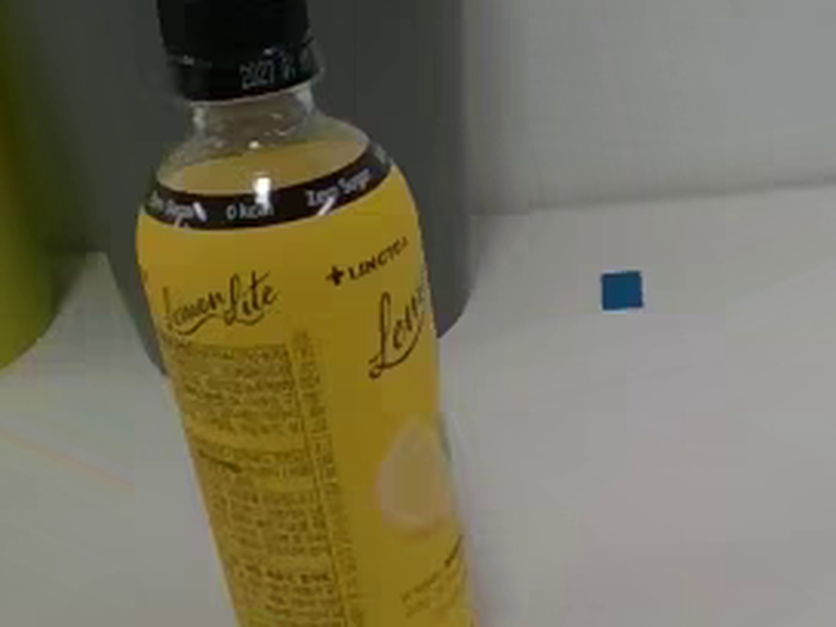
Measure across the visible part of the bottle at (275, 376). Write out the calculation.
Actual size ~ 5.9 cm
Opposite edges: (177, 392), (435, 352)
Size in the image = sqrt((435 - 177)**2 + (392 - 352)**2) = 261 px
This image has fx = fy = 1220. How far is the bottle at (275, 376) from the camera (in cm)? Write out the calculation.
Depth = focal length * actual size / size in the image = 1220 * 5.9 / 261 = 27.6 cm
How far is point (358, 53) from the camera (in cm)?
44.1
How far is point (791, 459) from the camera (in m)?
0.432
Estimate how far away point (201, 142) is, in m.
0.253
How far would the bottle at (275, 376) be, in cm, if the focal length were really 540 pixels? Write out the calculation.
Depth = focal length * actual size / size in the image = 540 * 5.9 / 261 = 12.2 cm
